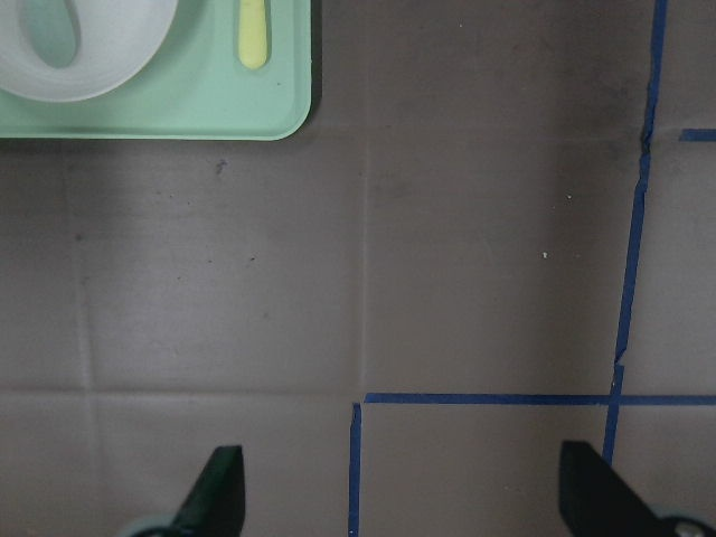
Query: need distance the point at (92, 143) to the point at (634, 150)
(Unit: cm)
Result: 44.6 cm
Query: Of the two, the point at (154, 505) and the point at (634, 150), which one is farther back?
Result: the point at (154, 505)
Query: Next, the distance between the point at (154, 505) and the point at (332, 468). (Unit: cm)
Result: 17.5 cm
Query: ok so the point at (92, 143) and the point at (332, 468), which one is further away from the camera in this shot
Result: the point at (332, 468)
Query: Can you measure the point at (299, 86) to the point at (132, 371)? (Unit: cm)
Result: 28.9 cm
Query: In this photo, does the point at (132, 371) lie less than 70 cm from the point the shot was taken from? Reply YES or NO.
Result: YES
